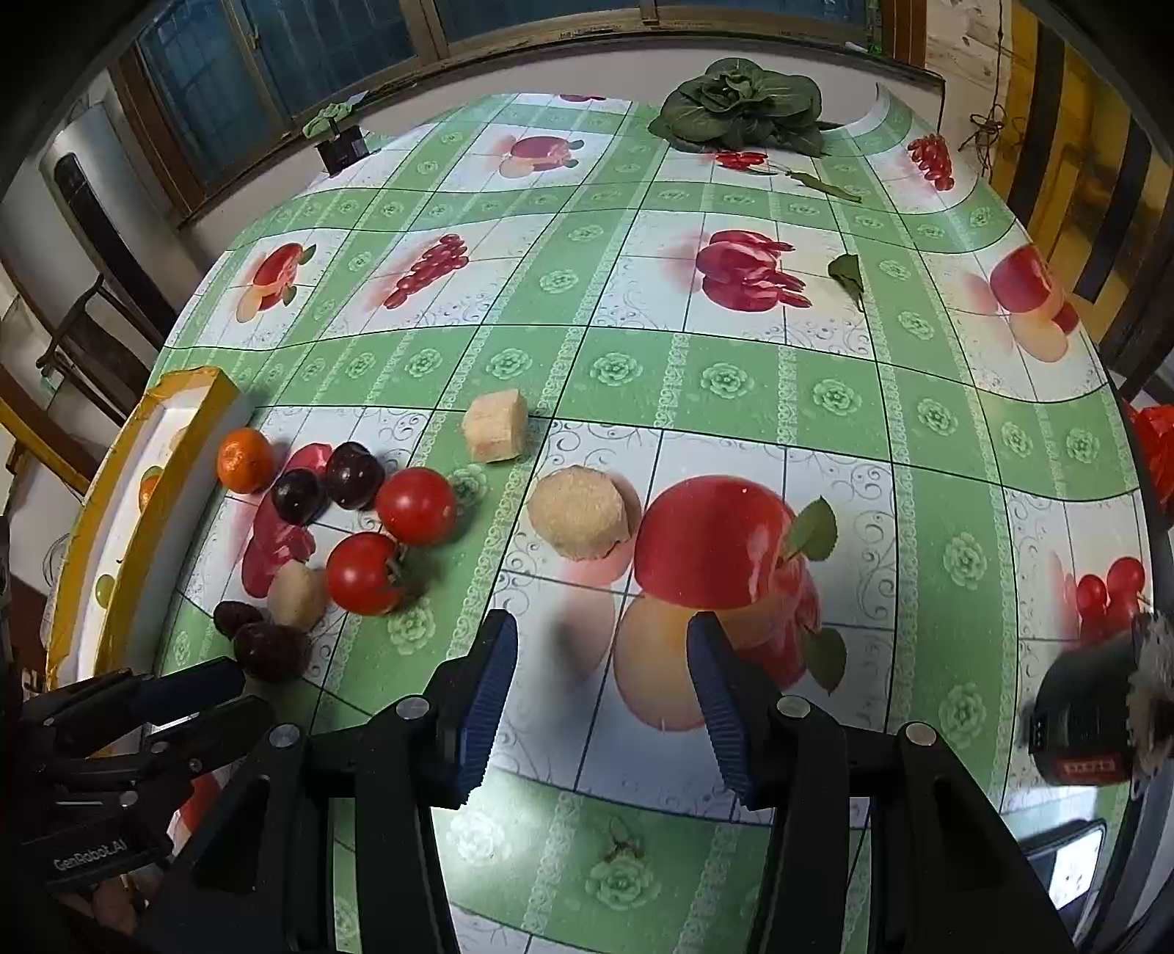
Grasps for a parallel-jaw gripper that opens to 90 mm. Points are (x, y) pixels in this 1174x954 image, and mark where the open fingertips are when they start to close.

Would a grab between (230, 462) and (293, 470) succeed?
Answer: Yes

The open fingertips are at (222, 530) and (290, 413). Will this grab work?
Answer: Yes

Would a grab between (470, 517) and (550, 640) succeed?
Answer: No

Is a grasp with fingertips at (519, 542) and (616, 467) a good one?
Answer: Yes

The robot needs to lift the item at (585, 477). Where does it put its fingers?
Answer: [[511, 550], [648, 489]]

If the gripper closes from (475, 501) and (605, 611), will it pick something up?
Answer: No

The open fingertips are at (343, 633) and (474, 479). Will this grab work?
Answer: Yes

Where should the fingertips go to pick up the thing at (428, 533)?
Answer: [[367, 522], [450, 591]]

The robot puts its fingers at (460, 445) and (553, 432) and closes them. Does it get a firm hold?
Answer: Yes

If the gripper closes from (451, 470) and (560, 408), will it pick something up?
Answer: Yes

